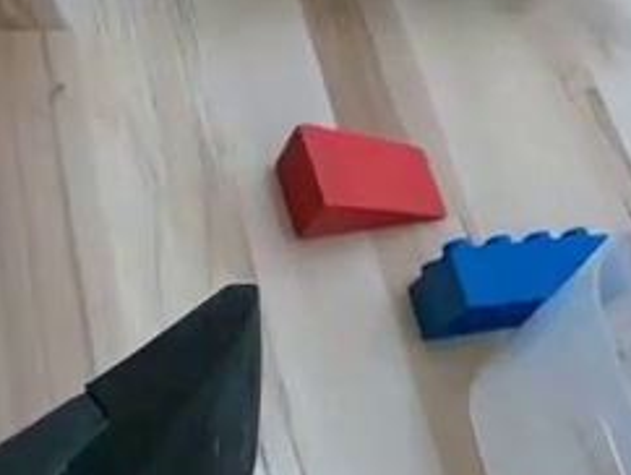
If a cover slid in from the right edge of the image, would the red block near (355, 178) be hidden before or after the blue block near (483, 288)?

after

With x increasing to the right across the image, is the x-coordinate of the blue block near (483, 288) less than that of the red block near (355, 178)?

no

